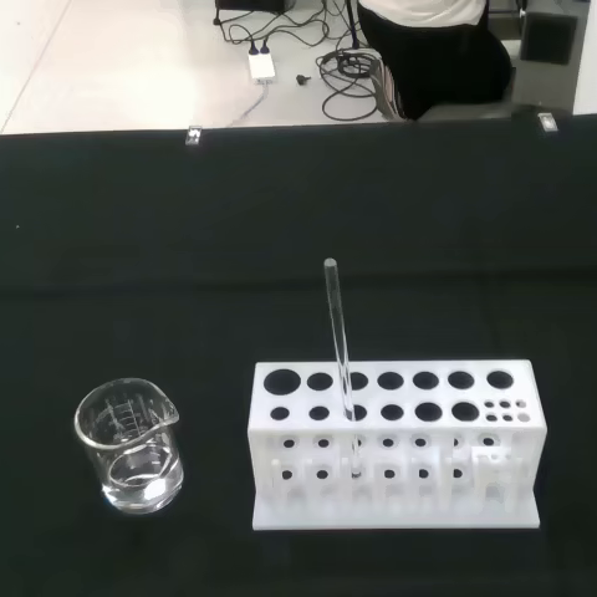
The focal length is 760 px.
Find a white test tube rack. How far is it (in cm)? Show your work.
Pixel: (397, 444)
Opposite edges: (246, 431), (546, 428)
Size in the image = sqrt((546 - 246)^2 + (431 - 428)^2) = 300 px
Actual size: about 22.7 cm
Distance from the camera = focal length * actual size / size in the image = 760 * 22.7 / 300 = 57.5 cm
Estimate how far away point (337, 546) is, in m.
0.601
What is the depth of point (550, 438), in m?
0.676
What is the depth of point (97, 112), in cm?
256.3
